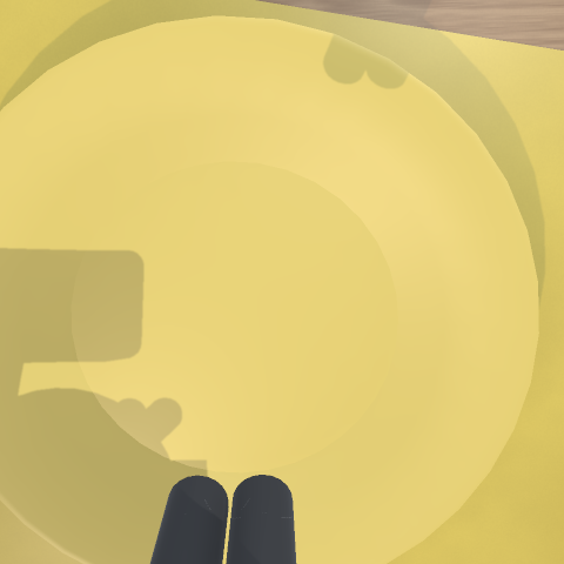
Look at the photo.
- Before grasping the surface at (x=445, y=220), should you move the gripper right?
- Yes.
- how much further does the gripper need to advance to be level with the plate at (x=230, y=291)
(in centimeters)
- 13.4 cm.
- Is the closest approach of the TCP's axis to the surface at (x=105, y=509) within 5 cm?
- No.
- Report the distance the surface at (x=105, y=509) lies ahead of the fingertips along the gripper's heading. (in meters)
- 0.123 m.
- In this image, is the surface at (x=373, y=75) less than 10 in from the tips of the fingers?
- Yes.
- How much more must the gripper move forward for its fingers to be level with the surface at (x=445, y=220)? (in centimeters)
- 12.4 cm.
